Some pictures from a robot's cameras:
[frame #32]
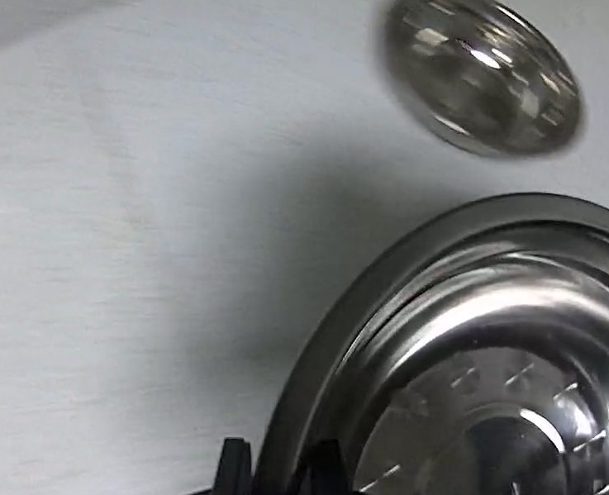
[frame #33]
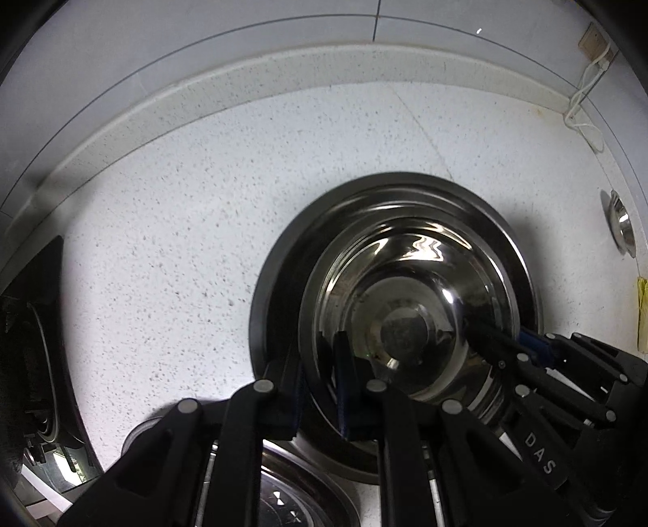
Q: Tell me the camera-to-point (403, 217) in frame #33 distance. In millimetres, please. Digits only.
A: 142
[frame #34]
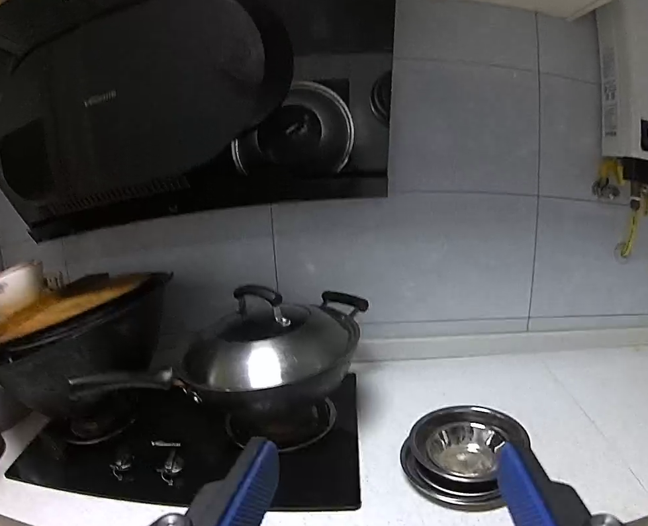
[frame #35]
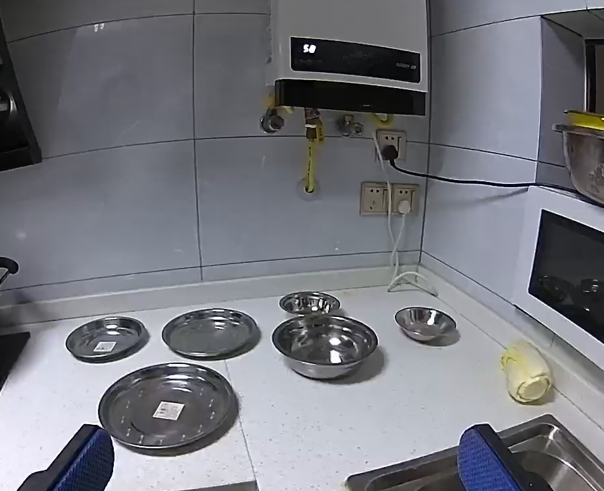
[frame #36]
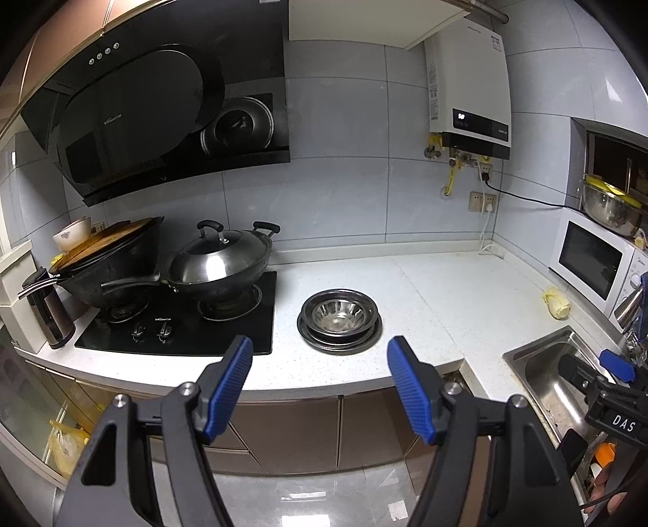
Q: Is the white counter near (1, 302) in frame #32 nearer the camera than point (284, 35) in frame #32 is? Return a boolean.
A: true
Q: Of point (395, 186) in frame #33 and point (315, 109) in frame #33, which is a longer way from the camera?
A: point (315, 109) in frame #33
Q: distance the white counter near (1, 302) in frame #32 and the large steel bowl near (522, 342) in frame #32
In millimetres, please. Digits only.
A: 221
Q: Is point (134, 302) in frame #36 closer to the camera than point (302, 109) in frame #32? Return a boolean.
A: false
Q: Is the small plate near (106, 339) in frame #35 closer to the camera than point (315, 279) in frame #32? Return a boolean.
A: false
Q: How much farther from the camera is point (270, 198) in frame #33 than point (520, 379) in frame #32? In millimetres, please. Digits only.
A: 64
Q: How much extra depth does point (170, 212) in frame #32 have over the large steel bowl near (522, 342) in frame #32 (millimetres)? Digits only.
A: 79
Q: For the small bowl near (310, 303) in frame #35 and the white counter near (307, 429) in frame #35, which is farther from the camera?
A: small bowl
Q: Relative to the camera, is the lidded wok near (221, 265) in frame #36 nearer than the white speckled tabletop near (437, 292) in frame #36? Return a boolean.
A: true
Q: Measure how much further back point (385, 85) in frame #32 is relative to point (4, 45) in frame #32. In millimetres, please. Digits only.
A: 58
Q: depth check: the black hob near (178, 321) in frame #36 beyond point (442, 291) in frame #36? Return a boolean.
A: false
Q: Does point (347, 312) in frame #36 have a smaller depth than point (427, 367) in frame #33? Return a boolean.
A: false
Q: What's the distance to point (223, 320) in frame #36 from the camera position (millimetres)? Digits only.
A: 629
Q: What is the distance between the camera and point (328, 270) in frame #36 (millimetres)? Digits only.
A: 868
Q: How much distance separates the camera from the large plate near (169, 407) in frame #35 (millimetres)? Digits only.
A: 556
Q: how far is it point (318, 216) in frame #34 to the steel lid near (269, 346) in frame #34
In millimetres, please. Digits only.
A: 361
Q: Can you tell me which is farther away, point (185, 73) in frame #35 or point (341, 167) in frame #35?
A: point (341, 167) in frame #35
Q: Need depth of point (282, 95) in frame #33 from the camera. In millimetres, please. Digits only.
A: 270
